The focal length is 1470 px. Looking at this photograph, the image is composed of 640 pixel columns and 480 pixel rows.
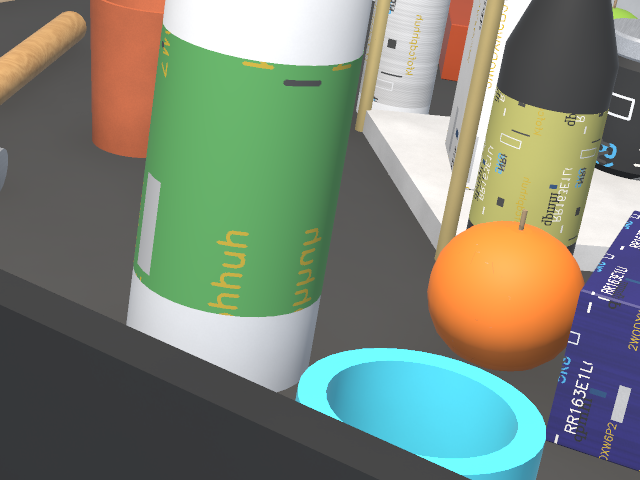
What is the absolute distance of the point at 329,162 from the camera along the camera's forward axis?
2.076ft

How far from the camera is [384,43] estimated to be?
1053mm

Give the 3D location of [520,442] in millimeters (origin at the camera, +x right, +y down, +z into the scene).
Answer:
(76, 77, 559)

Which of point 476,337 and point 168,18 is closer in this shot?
point 168,18

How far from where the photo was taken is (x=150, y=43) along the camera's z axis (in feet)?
2.910

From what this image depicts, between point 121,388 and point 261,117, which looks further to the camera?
point 261,117

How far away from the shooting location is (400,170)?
0.945m

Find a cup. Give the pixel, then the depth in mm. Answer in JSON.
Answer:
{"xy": [124, 72], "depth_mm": 896}

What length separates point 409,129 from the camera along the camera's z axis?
101.5 cm

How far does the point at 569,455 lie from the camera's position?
65.6 cm

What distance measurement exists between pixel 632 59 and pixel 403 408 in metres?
0.431

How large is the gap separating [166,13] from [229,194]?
0.081 metres

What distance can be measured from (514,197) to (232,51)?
226 millimetres

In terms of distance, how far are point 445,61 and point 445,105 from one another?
7.7cm

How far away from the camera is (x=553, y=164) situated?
758 mm

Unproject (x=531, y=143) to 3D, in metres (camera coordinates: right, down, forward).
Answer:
(0.109, -0.050, 0.756)

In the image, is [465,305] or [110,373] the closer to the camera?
[110,373]

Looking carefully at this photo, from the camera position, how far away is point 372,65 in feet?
3.373
